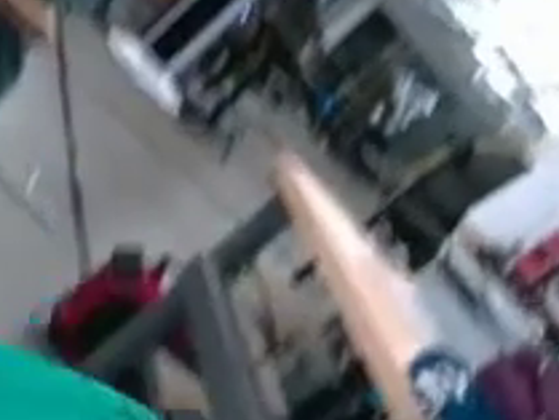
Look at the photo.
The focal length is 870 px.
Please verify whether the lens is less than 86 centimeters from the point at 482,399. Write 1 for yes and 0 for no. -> 0
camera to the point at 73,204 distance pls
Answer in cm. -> Roughly 373.0 centimeters.
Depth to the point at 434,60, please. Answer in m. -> Roughly 5.347 meters.
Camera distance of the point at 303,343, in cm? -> Roughly 205.4 centimeters.
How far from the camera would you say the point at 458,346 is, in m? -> Roughly 1.674 meters.
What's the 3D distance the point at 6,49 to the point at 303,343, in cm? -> Roughly 155.1 centimeters.
